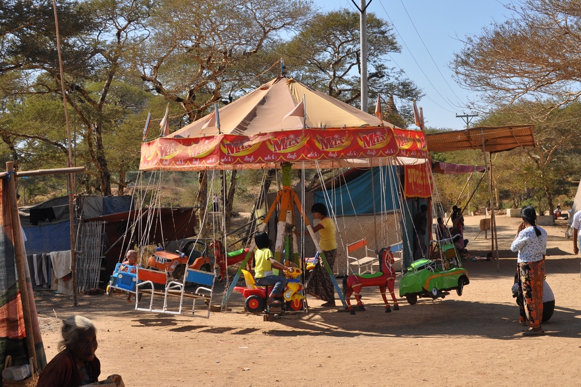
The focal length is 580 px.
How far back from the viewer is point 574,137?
30.9m

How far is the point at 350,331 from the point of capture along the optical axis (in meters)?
8.13

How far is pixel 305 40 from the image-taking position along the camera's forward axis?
948 inches

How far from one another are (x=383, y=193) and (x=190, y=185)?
3826 centimetres

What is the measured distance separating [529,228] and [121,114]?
19.0 m

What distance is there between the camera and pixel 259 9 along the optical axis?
66.4 ft

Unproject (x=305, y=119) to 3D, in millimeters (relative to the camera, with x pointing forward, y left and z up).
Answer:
(8344, -217, 1060)

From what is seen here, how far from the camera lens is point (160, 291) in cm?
909

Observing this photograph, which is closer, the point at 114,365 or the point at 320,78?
the point at 114,365

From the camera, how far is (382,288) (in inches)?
352

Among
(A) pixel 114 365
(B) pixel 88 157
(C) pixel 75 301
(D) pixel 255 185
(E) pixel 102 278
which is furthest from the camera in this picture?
(D) pixel 255 185

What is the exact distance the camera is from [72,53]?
1734cm

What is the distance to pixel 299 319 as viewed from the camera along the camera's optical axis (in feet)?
29.8

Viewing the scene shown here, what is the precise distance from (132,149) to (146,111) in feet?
8.90

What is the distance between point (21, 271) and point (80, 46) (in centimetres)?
1564

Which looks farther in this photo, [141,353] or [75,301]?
[75,301]

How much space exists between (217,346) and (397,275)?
7.74 metres

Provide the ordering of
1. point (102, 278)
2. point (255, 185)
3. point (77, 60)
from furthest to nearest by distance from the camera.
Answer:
point (255, 185), point (77, 60), point (102, 278)

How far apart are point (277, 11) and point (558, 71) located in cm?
947

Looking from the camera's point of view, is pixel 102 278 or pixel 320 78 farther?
pixel 320 78

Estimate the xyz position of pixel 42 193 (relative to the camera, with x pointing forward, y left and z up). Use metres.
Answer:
(38.50, 16.42, 0.02)

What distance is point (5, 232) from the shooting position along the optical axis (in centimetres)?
439

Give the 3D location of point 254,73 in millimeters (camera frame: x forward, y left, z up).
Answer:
(21609, 1330, 4446)
